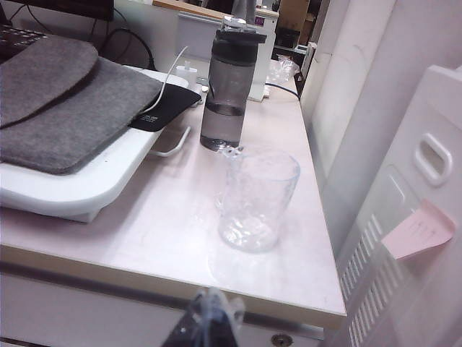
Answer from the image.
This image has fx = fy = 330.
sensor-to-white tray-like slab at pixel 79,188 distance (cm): 32.0
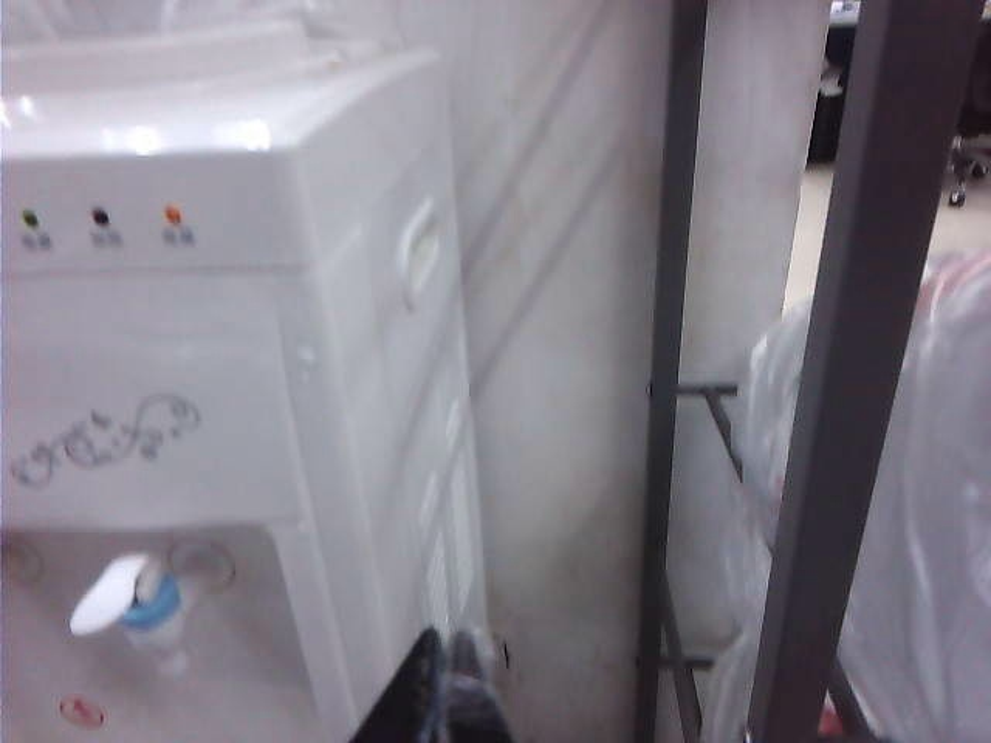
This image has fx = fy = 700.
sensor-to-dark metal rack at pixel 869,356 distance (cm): 18.7
